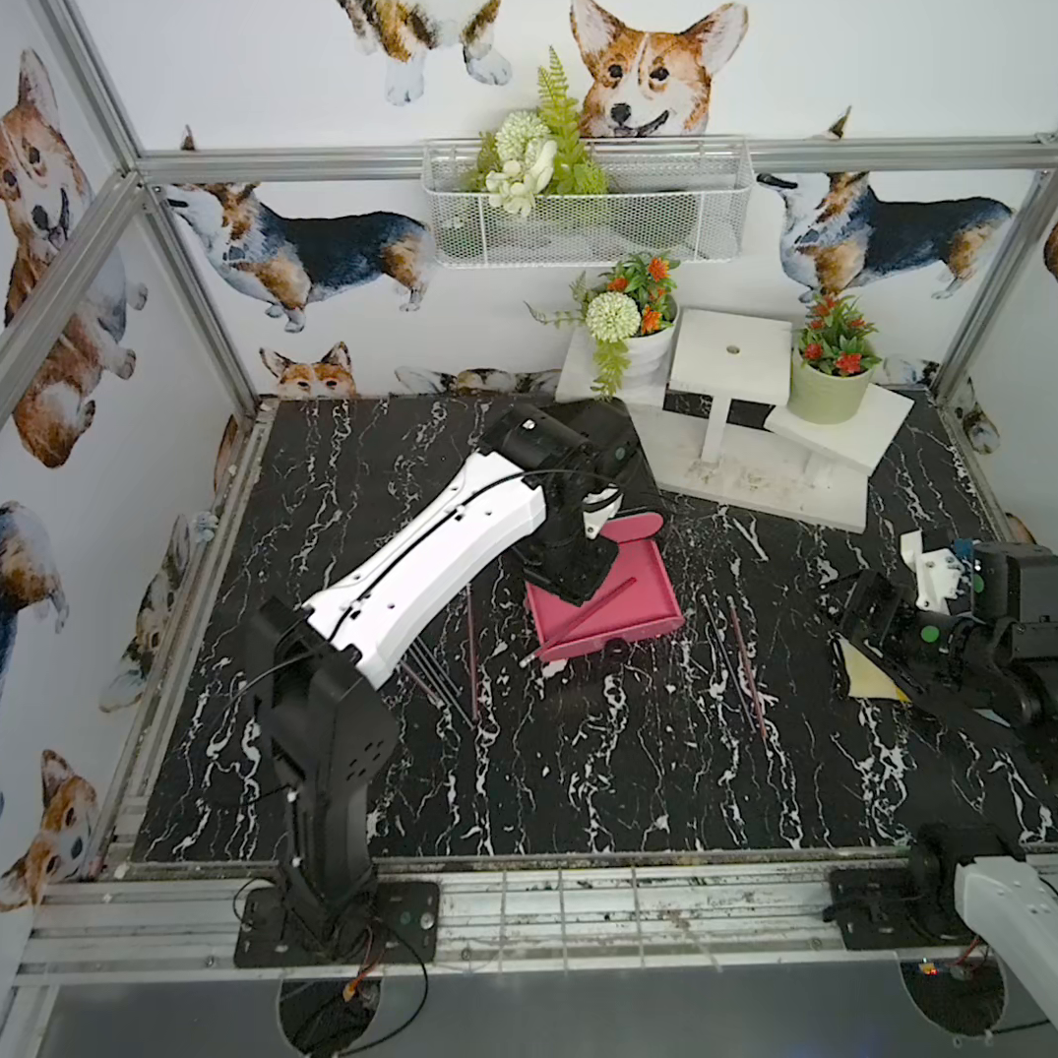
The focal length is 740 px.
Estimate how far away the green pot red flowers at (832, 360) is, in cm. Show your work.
Endpoints: (794, 349), (870, 372)
Real size ≈ 9.6 cm
Size in the image = √((870 − 794)² + (372 − 349)²) = 79 px
Depth = focal length × real size ÷ size in the image = 740 × 9.6 ÷ 79 = 89.9 cm
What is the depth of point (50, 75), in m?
0.81
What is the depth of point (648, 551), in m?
0.93
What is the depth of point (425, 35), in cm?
84.9
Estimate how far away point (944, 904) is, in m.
0.67
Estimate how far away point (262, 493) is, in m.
1.12
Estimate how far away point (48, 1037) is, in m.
0.70
